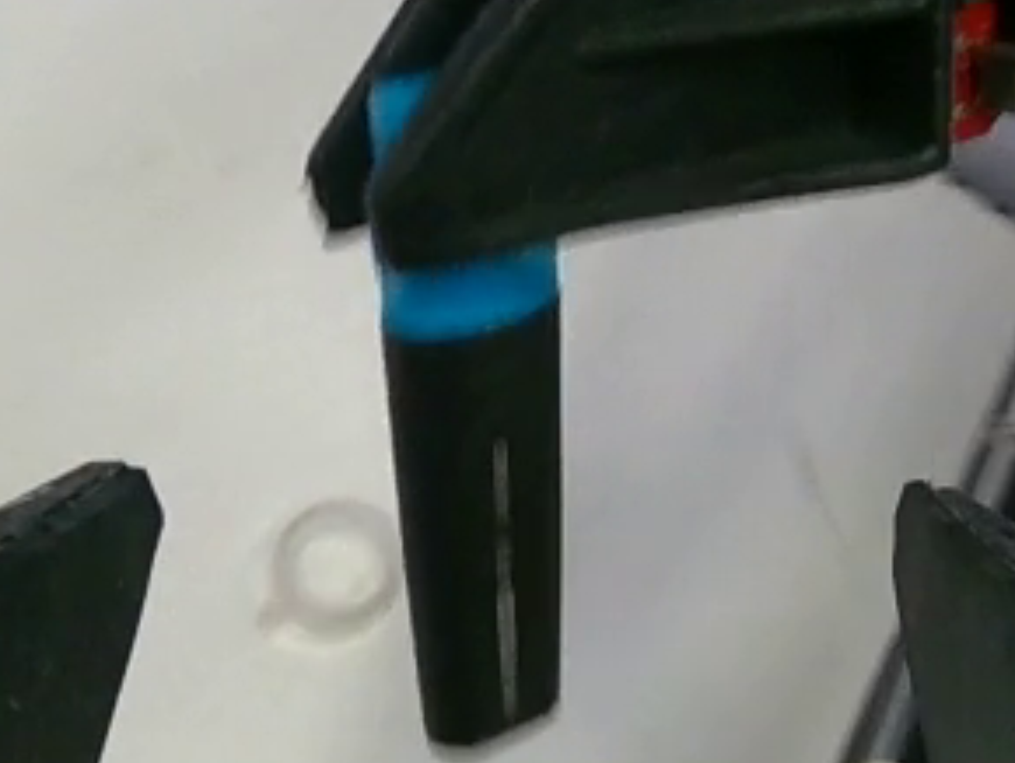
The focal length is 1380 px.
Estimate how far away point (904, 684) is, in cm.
60.1
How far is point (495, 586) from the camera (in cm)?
20.7
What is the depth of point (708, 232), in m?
0.710
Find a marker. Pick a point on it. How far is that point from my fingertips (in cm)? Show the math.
Where the fingertips would meet: at (514, 505), depth: about 14.9 cm
Marker: at (474, 330), depth: about 18.8 cm
Ahead = object depth - fingertip depth = 18.8 - 14.9 = 3.9 cm
Right of the fingertips: about -0.7 cm
Down from the fingertips: about -2.0 cm
Distance = sqrt(ahead^2 + right^2 + down^2) = sqrt(3.9^2 + (-0.7)^2 + (-2.0)^2) = 4.4 cm
